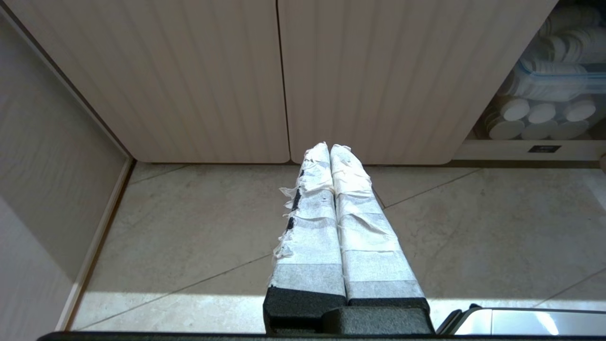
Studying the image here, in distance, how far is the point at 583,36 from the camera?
73.1cm

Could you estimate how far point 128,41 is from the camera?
21.38 inches

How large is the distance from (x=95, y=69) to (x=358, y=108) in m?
0.53

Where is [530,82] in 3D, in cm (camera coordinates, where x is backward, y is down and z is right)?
(-66.6, -19.8, 49.5)

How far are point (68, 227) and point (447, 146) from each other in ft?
3.03

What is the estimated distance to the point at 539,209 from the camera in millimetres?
828

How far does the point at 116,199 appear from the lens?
84.7cm

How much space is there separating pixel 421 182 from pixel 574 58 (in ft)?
1.49

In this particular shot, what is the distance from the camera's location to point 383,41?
0.53 metres

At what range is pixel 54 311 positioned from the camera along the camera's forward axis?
0.67m

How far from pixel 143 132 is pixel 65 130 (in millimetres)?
154

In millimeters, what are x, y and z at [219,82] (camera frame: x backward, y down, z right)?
(-619, -182, -168)

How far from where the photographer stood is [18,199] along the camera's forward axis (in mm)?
583

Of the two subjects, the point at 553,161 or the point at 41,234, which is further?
the point at 553,161

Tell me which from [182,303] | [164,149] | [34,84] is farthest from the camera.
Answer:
[164,149]

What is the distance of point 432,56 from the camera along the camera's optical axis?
0.56 m

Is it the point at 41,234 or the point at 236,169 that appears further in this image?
the point at 236,169

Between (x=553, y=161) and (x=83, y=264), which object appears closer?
(x=83, y=264)

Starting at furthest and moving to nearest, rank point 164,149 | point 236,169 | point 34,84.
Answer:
1. point 236,169
2. point 164,149
3. point 34,84

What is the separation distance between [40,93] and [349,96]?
623 millimetres

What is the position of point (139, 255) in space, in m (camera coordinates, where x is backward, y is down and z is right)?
(-0.781, 0.210, -0.415)

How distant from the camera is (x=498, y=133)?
2.724 ft

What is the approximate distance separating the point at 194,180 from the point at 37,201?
0.36 m
